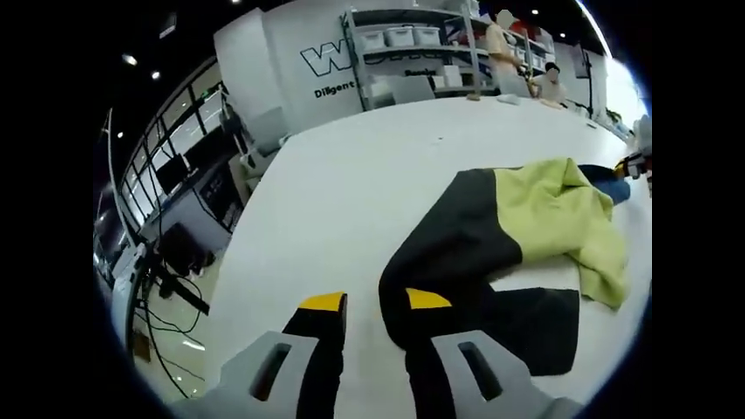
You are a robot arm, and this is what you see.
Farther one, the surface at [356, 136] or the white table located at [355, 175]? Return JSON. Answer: {"value": "surface at [356, 136]"}
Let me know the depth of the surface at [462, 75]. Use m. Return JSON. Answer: {"value_m": 1.953}
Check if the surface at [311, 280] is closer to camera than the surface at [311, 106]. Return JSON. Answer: {"value": true}
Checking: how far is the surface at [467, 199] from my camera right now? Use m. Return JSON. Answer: {"value_m": 0.213}
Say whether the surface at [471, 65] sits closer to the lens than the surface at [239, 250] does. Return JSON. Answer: {"value": false}
